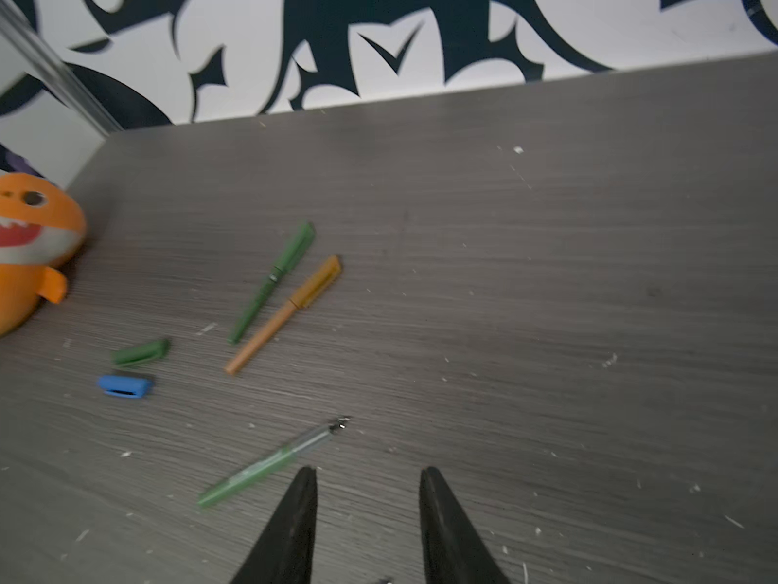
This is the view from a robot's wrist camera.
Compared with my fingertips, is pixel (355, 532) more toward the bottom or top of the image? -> bottom
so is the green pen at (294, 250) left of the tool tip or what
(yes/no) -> yes
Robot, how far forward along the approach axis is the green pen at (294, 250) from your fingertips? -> 26.0 cm
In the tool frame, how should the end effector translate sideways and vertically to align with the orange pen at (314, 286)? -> 4.9 cm left and 4.3 cm down
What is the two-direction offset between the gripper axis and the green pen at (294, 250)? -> 7.4 cm left and 2.5 cm down
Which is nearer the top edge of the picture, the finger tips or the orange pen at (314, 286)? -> the orange pen at (314, 286)
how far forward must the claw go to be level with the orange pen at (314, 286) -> 21.5 cm
